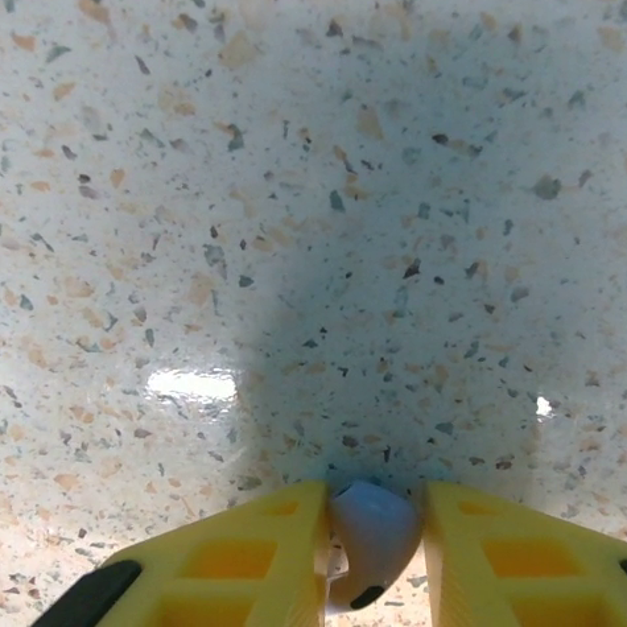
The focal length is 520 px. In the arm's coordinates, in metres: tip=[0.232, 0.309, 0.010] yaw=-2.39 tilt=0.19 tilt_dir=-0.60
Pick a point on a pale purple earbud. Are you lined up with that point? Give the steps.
Pale purple earbud: pixel (370, 522)
Where the gripper would land: (376, 507)
Error right in the picture ≈ -0.001 m
Error up in the picture ≈ 0.004 m
Picture right, in the arm's axes = (cos(yaw), sin(yaw)) = (cos(-2.39), sin(-2.39)) = (-0.731, -0.683)
Picture up, in the arm's axes = (-sin(yaw), cos(yaw)) = (0.683, -0.731)
Move = error right × picture right + error up × picture up = -0.001 × (-0.731, -0.683) + 0.004 × (0.683, -0.731) = (0.003, -0.002) m
New position = tip + move = (0.232, 0.309) + (0.003, -0.002) = (0.235, 0.307) m
Distance to move = √(0.003² + (-0.002)²) = 0.004 m
Lined up (within 0.02 m)? 0.004 < 0.02, so yes
